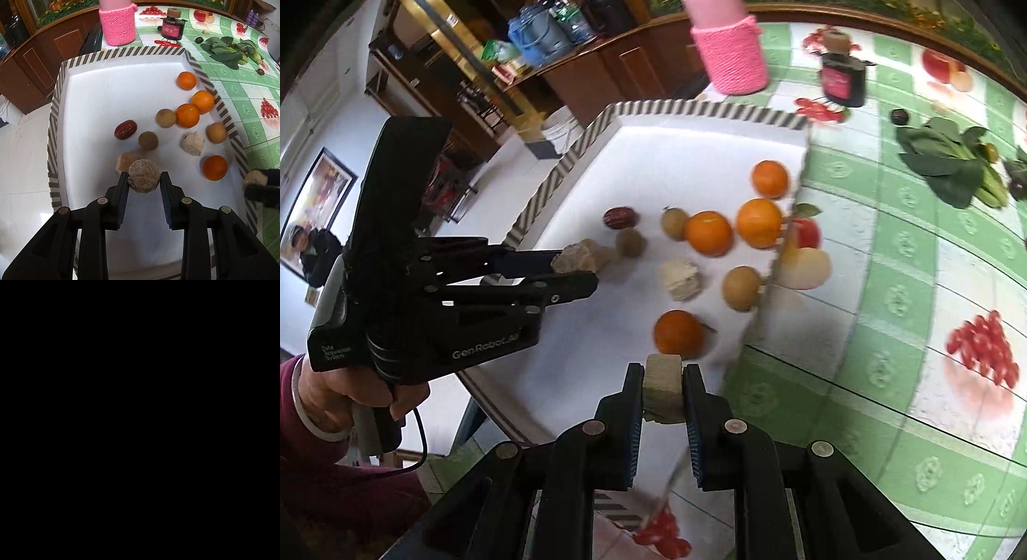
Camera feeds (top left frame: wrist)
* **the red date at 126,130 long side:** 30 millimeters
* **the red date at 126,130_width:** 19 millimeters
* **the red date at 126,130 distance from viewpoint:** 150 millimeters
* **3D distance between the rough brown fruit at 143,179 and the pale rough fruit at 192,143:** 73 millimeters
